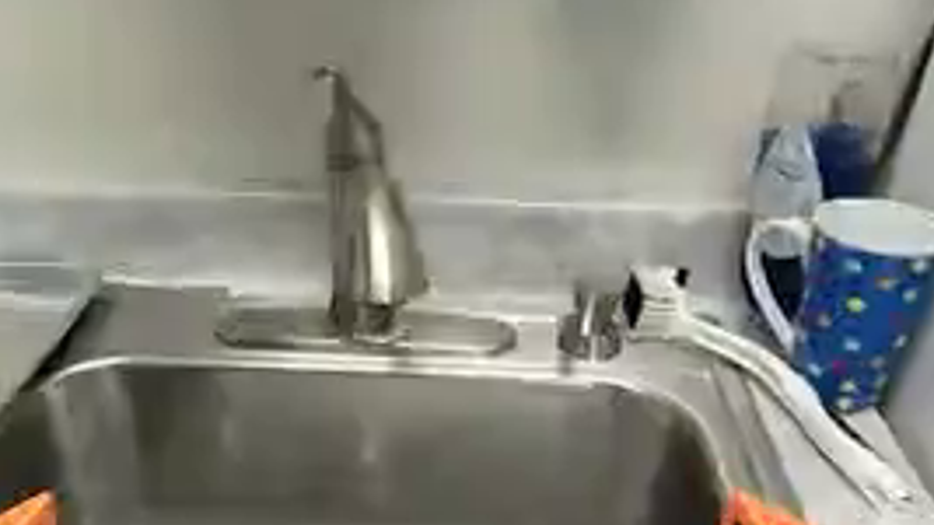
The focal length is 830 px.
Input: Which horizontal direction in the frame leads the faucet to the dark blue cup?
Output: right
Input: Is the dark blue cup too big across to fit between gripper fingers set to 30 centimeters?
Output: no
